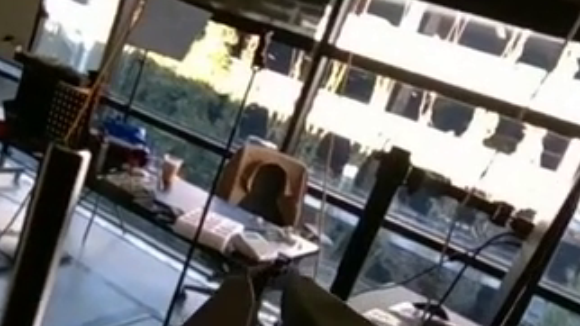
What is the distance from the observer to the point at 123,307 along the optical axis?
3150 mm

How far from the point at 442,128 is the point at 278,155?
963 mm

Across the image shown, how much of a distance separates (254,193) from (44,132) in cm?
133.3

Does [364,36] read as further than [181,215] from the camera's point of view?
Yes

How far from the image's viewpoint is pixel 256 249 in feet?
7.391

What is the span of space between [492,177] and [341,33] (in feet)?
4.032

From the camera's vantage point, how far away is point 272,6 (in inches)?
149.96

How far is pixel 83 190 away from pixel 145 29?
4.981 feet

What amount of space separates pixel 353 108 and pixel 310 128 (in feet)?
0.960

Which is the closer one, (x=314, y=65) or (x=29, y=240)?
(x=29, y=240)

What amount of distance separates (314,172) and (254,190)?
1.492 ft

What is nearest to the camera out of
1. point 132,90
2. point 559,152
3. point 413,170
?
point 413,170

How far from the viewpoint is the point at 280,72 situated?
3807 mm

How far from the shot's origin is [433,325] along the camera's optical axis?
4.726ft

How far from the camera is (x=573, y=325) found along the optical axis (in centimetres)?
331.6

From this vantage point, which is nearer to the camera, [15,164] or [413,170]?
[413,170]

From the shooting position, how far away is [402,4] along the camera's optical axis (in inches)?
140.39

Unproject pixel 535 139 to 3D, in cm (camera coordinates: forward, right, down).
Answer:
(337.3, 132.4, -12.1)

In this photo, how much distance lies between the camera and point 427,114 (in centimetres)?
354.0

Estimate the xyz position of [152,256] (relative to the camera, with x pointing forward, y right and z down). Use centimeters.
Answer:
(403.1, -98.5, 66.6)

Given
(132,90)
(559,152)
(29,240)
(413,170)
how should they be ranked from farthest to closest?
(132,90) > (559,152) > (29,240) > (413,170)

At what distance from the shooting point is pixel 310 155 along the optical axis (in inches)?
147.39

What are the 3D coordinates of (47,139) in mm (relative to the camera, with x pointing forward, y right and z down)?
(2514, -1089, -107)
